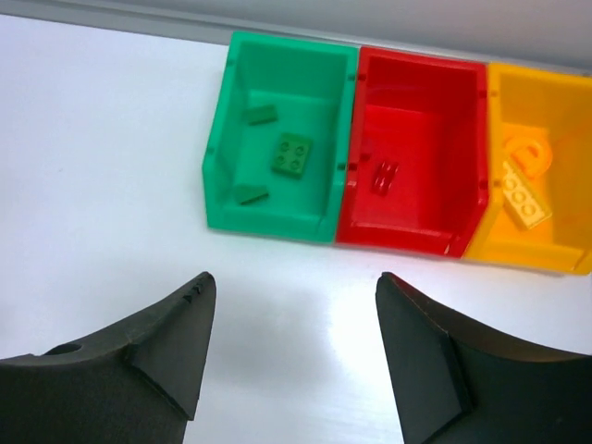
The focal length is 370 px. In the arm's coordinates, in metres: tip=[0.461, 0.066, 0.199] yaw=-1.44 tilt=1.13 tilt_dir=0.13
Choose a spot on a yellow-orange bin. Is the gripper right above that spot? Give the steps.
Yellow-orange bin: pixel (535, 224)
Where the gripper would land: (297, 310)
Gap right in the image ≈ 0.242 m
Gap up in the image ≈ 0.081 m
Image right, in the arm's axes = (cos(yaw), sin(yaw)) = (cos(-1.44), sin(-1.44)) = (0.130, -0.991)
Image up, in the arm's axes = (-sin(yaw), cos(yaw)) = (0.991, 0.130)
Move = gap right · image right + gap up · image up = 0.242 · (0.130, -0.991) + 0.081 · (0.991, 0.130) = (0.112, -0.229) m
New position = tip + move = (0.461, 0.066) + (0.112, -0.229) = (0.573, -0.163) m
Distance to move = √(0.112² + (-0.229)²) = 0.255 m
Lined up (within 0.02 m)? 0.255 ≥ 0.02, so no
